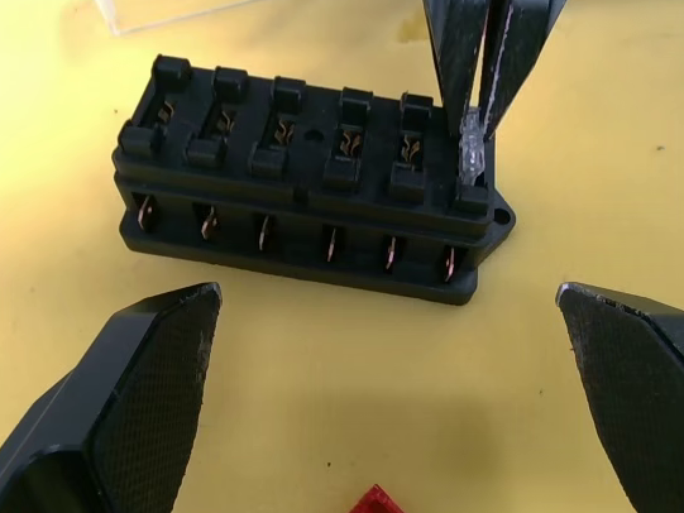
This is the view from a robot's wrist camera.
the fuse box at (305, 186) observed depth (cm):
12
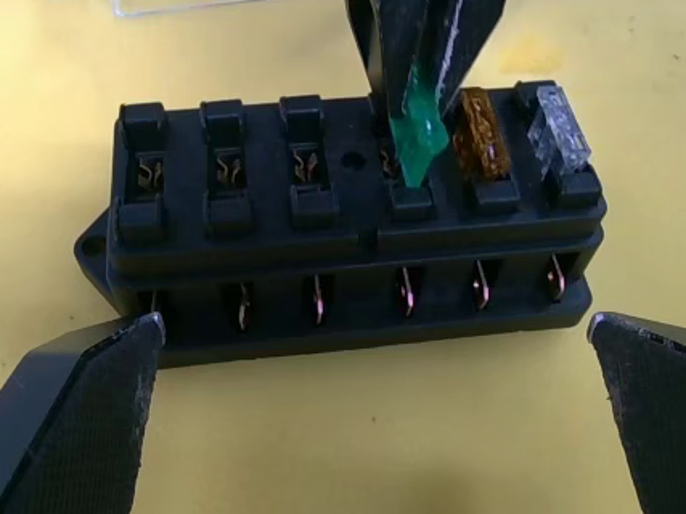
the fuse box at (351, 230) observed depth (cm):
12
